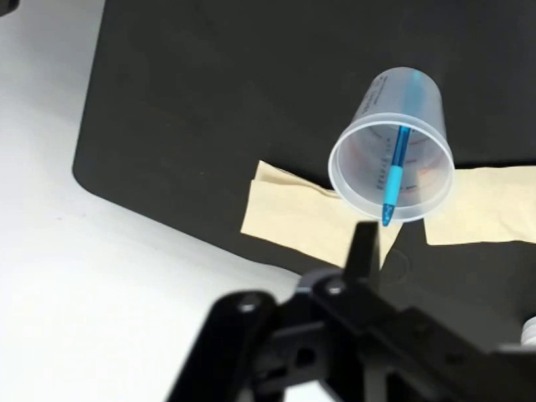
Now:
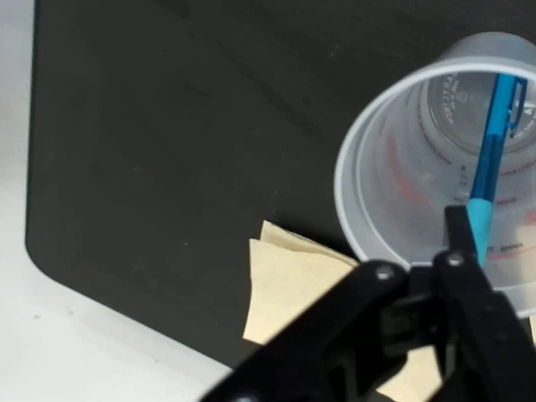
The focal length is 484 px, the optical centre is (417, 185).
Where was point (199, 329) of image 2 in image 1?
[204, 227]
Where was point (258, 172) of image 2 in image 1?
[256, 131]
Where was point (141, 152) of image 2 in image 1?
[173, 114]
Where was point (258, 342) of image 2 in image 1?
[248, 235]
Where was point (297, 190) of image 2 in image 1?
[281, 143]
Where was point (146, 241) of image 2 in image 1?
[170, 170]
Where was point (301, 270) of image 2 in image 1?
[285, 194]
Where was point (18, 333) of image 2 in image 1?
[46, 230]
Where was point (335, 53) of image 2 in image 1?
[312, 67]
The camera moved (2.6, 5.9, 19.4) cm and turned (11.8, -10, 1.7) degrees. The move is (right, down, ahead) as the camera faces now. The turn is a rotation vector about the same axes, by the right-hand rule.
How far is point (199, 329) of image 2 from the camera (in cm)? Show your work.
Same point in image 1: (204, 227)
Lens distortion: small
Corrected for the turn = (204, 227) rotated by (-11.8, 10, -1.7) degrees = (295, 330)
Parallax in x = 295 - 199 = 96 px
Pixels from centre = 295 - 417 = -122 px
Depth = (focal length × move right - pixels from centre × move ahead) / parallax = (484 × 2.6 - (-122) × 19.4) / 96 = (1258.4 - (-2366.8)) / 96 = 3625.2 / 96 = 37.8 cm
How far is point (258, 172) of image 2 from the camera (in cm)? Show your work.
Same point in image 1: (256, 131)
Lens distortion: small
Corrected for the turn = (256, 131) rotated by (-11.8, 10, -1.7) degrees = (346, 235)
Parallax in x = 346 - 258 = 88 px
Pixels from centre = 346 - 417 = -71 px
Depth = (focal length × move right - pixels from centre × move ahead) / parallax = (484 × 2.6 - (-71) × 19.4) / 88 = (1258.4 - (-1377.4)) / 88 = 2635.8 / 88 = 30.0 cm
